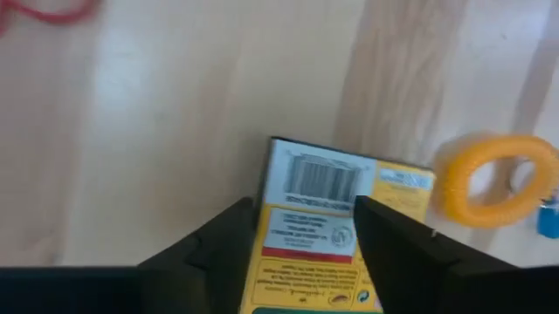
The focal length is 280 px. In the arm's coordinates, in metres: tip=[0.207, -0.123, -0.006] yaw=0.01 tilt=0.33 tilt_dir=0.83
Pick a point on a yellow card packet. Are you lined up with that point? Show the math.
Yellow card packet: pixel (327, 240)
Going straight down, the gripper lands at: (307, 208)
Gap right in the picture ≈ 0.006 m
Gap up in the picture ≈ -0.011 m
Picture right, in the arm's axes = (cos(yaw), sin(yaw)) = (cos(0.01), sin(0.01)) = (1.000, 0.010)
Picture up, in the arm's axes = (-sin(yaw), cos(yaw)) = (-0.010, 1.000)
Move = gap right × picture right + gap up × picture up = 0.006 × (1.000, 0.010) + (-0.011) × (-0.010, 1.000) = (0.006, -0.011) m
Target = tip + move = (0.207, -0.123) + (0.006, -0.011) = (0.213, -0.134) m
Length of the move = √(0.006² + (-0.011)²) = 0.013 m
Lined up (within 0.02 m)? 0.013 < 0.02, so yes
